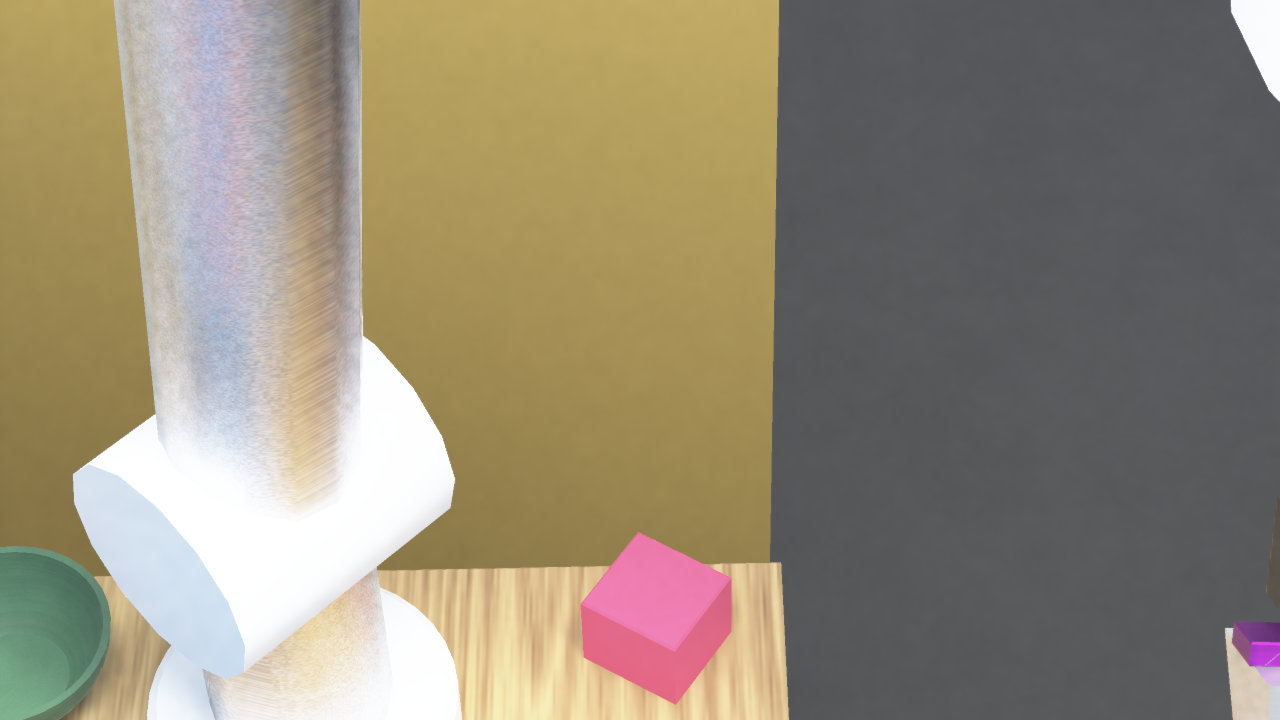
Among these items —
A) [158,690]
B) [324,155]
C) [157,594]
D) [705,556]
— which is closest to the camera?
[324,155]

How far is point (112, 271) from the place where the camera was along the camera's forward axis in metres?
1.533

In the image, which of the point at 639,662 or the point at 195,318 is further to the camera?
the point at 639,662

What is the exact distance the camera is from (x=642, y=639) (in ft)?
3.829

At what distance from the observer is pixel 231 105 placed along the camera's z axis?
2.764ft

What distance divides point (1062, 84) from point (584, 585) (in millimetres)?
1518

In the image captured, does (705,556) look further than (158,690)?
Yes

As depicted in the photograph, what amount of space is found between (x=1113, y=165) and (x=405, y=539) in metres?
1.615

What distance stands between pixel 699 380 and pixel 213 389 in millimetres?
665

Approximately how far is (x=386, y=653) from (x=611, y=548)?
1.898ft

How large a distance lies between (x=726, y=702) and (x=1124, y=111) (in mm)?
1534

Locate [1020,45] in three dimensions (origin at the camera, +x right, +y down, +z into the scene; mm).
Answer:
(337, -279, 2689)

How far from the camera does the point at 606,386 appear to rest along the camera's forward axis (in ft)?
5.259

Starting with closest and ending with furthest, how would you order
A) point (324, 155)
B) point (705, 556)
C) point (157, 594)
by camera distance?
1. point (324, 155)
2. point (157, 594)
3. point (705, 556)

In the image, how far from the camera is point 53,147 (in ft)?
4.812

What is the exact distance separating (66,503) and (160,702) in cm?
54.2

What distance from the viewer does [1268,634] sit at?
0.698 m

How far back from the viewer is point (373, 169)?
1.480 metres

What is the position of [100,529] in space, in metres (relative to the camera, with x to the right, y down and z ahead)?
(-0.188, 0.059, 1.055)

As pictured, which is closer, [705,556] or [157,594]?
[157,594]

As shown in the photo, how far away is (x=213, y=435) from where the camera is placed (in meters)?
0.977

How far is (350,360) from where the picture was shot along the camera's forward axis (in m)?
0.975

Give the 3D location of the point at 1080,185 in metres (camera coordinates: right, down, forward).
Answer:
(0.373, -0.148, 2.573)
